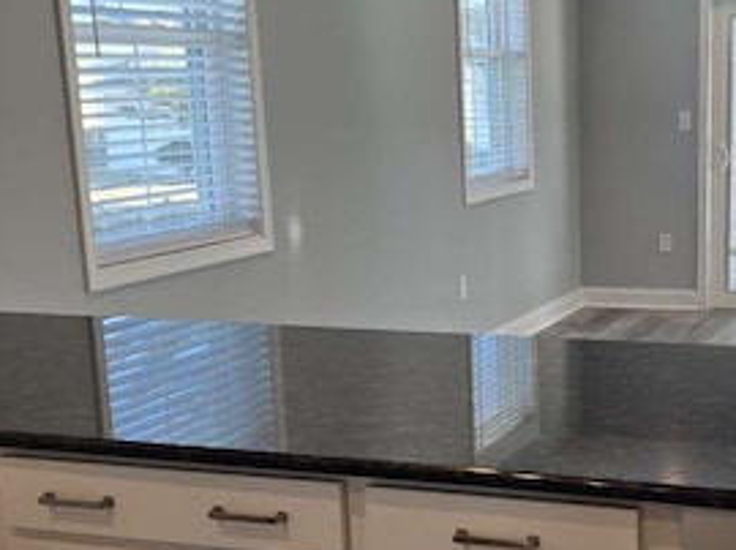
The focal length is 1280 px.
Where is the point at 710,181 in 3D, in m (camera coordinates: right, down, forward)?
(2.07, -0.58, 7.62)

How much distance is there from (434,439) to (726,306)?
6087 mm

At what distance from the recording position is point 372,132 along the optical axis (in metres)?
5.32

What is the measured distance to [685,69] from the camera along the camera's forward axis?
756 cm

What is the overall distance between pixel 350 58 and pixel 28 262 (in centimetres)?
196

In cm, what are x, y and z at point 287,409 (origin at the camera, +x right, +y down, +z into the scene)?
(-13, 23, 220)

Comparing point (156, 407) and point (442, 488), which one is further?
point (156, 407)

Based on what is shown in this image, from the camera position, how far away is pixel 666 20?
7.58 meters

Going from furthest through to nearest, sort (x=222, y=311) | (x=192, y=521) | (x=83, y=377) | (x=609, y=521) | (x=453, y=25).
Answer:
(x=453, y=25)
(x=222, y=311)
(x=83, y=377)
(x=192, y=521)
(x=609, y=521)

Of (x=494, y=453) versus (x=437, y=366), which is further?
(x=437, y=366)

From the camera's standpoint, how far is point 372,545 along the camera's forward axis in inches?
77.1

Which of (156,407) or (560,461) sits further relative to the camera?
(156,407)

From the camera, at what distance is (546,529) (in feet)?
5.90

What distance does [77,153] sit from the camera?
376 cm

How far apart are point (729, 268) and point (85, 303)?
16.2ft

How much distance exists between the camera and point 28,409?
232 cm

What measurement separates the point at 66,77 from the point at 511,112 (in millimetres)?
3554

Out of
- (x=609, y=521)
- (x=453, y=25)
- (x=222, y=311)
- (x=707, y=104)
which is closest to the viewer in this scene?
(x=609, y=521)

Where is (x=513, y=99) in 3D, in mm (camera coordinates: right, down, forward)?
(788, -941, 6896)

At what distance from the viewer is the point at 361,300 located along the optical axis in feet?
17.4

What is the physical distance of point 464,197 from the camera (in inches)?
244

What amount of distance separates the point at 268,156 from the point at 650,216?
3799mm

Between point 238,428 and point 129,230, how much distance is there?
6.68ft
